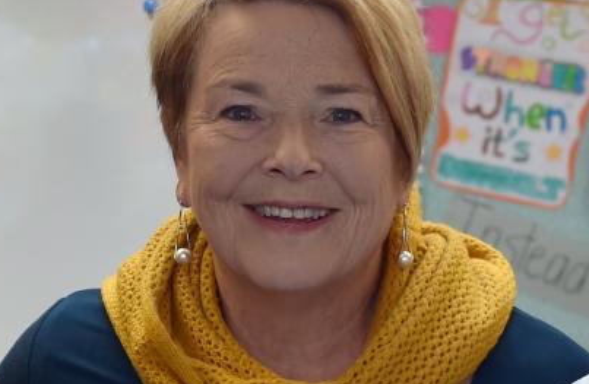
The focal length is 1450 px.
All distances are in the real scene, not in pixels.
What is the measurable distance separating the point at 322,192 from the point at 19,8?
197 cm

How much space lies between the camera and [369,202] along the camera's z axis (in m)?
2.06

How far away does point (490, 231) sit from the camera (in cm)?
397

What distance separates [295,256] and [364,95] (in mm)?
246

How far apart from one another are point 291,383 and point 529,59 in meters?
2.11

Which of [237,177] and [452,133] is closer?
[237,177]

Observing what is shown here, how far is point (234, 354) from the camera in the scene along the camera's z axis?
211 centimetres

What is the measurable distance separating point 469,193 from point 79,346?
77.2 inches

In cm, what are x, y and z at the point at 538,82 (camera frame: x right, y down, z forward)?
(67, -30, 397)

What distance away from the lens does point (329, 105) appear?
204 cm

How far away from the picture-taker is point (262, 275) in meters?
2.04

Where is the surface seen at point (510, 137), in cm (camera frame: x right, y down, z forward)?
(59, -15, 397)

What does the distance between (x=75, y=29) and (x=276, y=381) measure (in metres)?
1.97

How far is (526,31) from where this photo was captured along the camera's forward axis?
13.0 feet

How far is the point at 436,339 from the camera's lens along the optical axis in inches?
81.9

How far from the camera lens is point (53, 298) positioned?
3.80m

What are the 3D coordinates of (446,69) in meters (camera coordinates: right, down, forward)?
(0.42, -0.34, 3.98)

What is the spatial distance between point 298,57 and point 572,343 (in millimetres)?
629

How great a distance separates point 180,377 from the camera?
2.10 metres

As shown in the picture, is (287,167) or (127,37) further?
(127,37)

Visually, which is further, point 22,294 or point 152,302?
point 22,294
